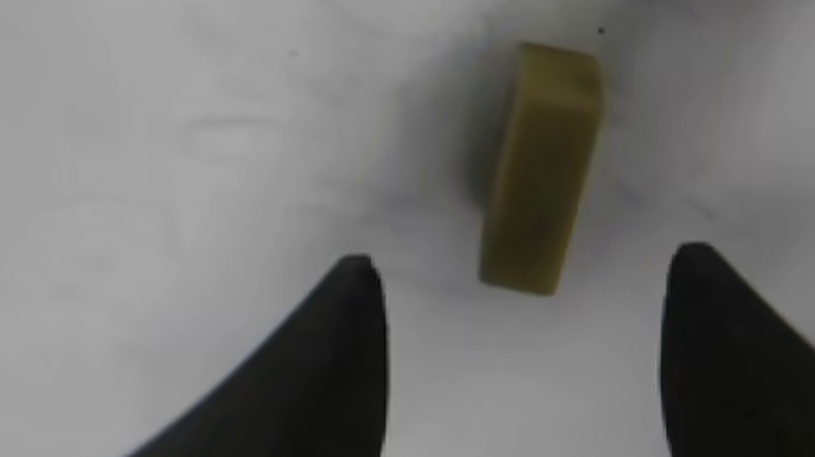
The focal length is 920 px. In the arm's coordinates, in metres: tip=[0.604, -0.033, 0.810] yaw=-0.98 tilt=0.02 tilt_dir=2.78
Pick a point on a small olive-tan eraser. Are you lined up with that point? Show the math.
Small olive-tan eraser: at (539, 168)
Spot straight below the gripper: (529, 244)
Offset right in the image: about 0.002 m
Offset up in the image: about 0.012 m
Image right, in the arm's axes = (cos(yaw), sin(yaw)) = (cos(-0.98), sin(-0.98)) = (0.557, -0.830)
Image up, in the arm's axes = (-sin(yaw), cos(yaw)) = (0.830, 0.557)
Move = offset right * image right + offset up * image up = 0.002 * (0.557, -0.830) + 0.012 * (0.830, 0.557) = (0.011, 0.005) m
New position = tip + move = (0.604, -0.033) + (0.011, 0.005) = (0.615, -0.028) m
Length of the move = sqrt(0.011^2 + 0.005^2) = 0.012 m
Lined up (within 0.02 m)? 0.012 < 0.02, so yes
